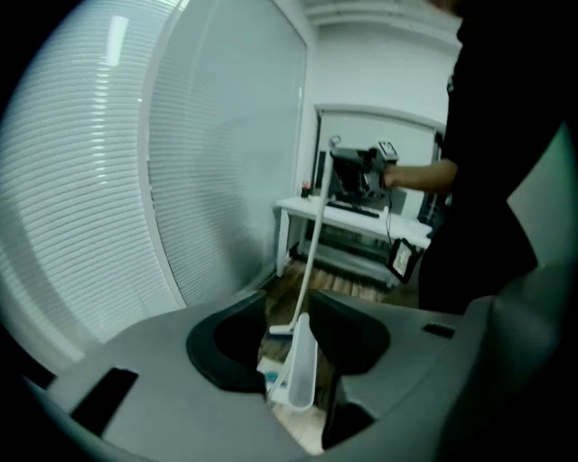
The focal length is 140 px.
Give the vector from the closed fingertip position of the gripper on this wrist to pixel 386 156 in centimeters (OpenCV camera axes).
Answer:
(24.4, -23.8, 16.8)

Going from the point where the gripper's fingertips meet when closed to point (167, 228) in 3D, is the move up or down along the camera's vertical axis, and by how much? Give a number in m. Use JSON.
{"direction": "up", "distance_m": 0.053}

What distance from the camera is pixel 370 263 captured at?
1479 millimetres

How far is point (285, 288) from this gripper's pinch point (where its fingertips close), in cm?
119.1

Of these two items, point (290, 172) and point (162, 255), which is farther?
point (290, 172)

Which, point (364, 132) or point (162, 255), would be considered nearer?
point (162, 255)

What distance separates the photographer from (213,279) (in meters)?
0.724

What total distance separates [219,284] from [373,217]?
1.191 meters

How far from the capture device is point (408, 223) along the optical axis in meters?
0.942

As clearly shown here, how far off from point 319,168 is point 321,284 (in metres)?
1.143

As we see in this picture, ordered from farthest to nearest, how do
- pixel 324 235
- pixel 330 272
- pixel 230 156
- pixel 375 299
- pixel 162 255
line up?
pixel 324 235 → pixel 330 272 → pixel 375 299 → pixel 230 156 → pixel 162 255

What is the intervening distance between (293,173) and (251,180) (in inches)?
21.99

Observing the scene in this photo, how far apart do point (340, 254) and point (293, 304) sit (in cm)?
90.1

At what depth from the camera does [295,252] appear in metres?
1.766

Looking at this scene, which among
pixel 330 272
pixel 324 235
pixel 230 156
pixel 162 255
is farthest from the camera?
pixel 324 235

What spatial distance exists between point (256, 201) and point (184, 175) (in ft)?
1.625

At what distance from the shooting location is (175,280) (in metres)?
0.508

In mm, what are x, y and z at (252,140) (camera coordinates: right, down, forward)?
(-206, -514, 695)

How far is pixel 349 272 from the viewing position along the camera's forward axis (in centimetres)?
150.0

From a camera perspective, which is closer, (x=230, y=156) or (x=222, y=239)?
(x=230, y=156)

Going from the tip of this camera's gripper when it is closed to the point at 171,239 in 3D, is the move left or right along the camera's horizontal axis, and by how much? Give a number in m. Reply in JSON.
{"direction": "left", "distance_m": 0.492}

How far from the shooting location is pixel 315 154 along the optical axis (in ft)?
4.908

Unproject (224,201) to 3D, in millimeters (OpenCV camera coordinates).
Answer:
(-333, -142, 667)

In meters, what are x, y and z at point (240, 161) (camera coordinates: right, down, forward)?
(-0.259, -0.371, 0.677)

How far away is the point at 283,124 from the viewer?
34.67 inches

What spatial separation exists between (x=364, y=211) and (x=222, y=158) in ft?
3.424

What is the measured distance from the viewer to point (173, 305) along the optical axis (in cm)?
50.7
